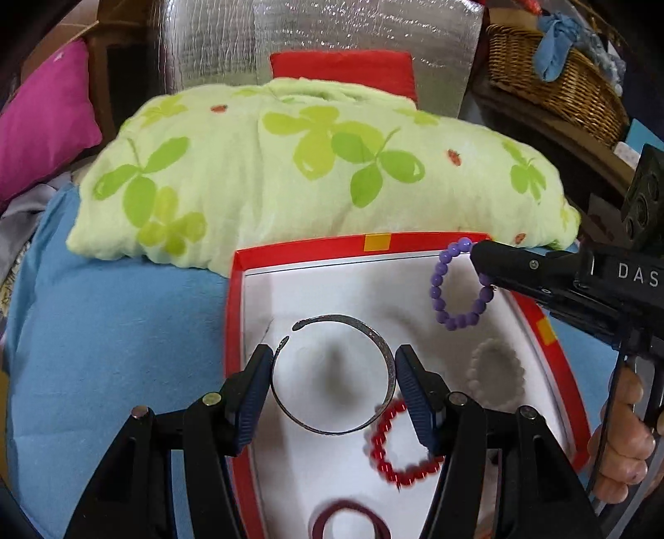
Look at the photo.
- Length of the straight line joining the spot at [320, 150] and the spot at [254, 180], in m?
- ~0.062 m.
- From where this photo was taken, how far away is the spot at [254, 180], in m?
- ~0.194 m.
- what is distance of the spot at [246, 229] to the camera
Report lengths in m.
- ~0.204 m.
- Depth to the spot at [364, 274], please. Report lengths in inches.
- ~8.8 in.
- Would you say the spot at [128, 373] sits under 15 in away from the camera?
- Yep.
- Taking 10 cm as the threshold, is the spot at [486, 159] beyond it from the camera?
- Yep.
